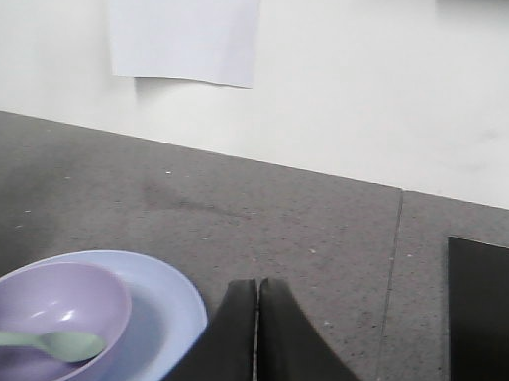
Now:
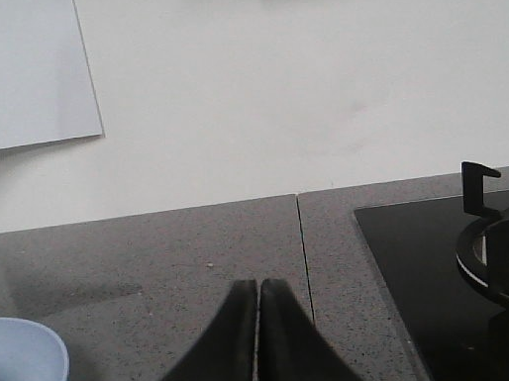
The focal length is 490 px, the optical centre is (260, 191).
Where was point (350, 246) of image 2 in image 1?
[431, 277]
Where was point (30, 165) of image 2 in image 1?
[185, 94]
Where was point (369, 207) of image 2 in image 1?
[464, 238]
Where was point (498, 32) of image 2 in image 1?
out of view
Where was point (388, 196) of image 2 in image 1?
[486, 227]
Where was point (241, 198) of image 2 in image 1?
[352, 176]
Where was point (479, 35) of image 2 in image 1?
out of view
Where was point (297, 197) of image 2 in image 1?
[403, 194]
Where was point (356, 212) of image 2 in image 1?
[450, 239]
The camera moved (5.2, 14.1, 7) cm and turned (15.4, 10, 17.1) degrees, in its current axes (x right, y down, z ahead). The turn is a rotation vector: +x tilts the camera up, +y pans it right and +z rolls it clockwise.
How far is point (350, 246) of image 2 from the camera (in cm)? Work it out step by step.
In image 1: (431, 277)
Lens distortion: small
With the camera's turn undone = (431, 277) rotated by (-15.4, -10, -17.1) degrees = (387, 368)
Disparity in y = 368 - 246 = 122 px
Pixels from centre = 368 - 191 = 177 px
Depth = (focal length * move down - pixels from centre * move ahead) / disparity = (490 * 14.1 - 177 * 7) / 122 = (6909 - 1239) / 122 = 5670 / 122 = 46.5 cm
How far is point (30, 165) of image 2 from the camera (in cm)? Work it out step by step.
In image 1: (185, 94)
Lens distortion: small
With the camera's turn undone = (185, 94) rotated by (-15.4, -10, -17.1) degrees = (90, 264)
Disparity in y = 264 - 165 = 99 px
Pixels from centre = 264 - 191 = 73 px
Depth = (focal length * move down - pixels from centre * move ahead) / disparity = (490 * 14.1 - 73 * 7) / 99 = (6909 - 511) / 99 = 6398 / 99 = 64.6 cm
